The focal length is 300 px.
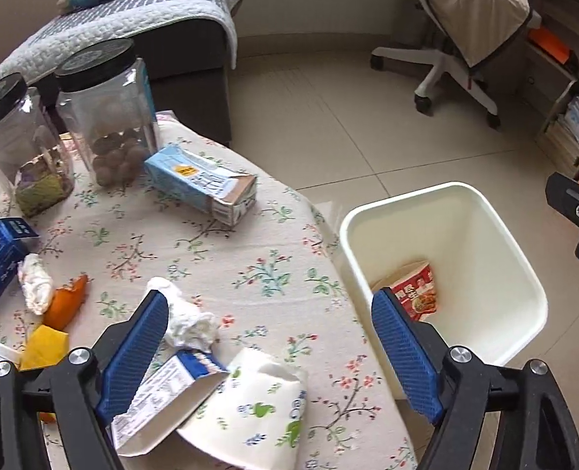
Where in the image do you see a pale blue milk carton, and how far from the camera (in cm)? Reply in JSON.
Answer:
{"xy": [203, 185], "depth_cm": 28.9}

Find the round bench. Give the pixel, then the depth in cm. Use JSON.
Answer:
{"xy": [227, 244], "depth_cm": 29.2}

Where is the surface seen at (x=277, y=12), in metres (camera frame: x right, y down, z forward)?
(-0.032, -0.869, 0.960)

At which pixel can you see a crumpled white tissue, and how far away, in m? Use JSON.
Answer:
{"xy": [190, 323], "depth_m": 0.214}

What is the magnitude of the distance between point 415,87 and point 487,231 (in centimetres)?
90.9

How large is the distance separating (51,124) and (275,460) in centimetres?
42.5

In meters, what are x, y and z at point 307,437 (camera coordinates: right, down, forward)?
(0.016, 0.159, 0.199)

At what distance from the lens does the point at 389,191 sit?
70.5cm

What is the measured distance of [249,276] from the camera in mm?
275

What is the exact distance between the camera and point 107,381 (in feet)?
0.21

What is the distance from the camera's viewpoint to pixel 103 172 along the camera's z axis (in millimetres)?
308

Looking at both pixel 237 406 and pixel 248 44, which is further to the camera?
pixel 248 44

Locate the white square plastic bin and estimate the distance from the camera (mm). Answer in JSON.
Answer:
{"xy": [493, 234], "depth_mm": 332}

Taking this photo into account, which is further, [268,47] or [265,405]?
[268,47]

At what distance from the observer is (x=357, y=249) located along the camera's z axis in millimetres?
353

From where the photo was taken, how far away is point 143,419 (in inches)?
6.24

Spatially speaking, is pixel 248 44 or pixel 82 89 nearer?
pixel 82 89

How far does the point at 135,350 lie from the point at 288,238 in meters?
0.22

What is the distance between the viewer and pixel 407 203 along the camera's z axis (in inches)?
13.45

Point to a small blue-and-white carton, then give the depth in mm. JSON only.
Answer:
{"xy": [163, 401], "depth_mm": 167}

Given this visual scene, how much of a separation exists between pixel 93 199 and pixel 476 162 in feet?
3.18

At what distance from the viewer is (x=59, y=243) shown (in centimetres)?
27.4
